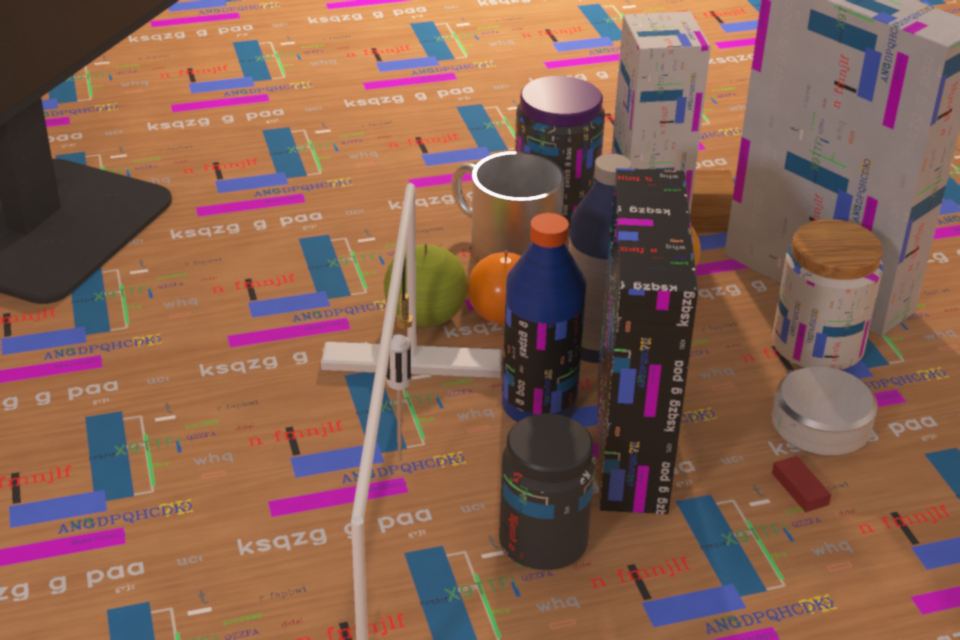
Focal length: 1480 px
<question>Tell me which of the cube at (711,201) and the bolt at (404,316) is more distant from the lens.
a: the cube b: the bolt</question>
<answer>a</answer>
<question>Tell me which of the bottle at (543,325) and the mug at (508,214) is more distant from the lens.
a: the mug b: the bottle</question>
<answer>a</answer>
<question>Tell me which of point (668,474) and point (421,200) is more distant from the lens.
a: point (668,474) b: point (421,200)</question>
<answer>b</answer>
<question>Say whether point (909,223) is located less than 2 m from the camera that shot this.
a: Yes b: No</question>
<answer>a</answer>
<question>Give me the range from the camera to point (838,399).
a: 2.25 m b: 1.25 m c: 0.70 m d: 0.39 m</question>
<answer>b</answer>
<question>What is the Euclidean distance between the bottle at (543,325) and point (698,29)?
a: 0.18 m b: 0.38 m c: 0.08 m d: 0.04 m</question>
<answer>b</answer>
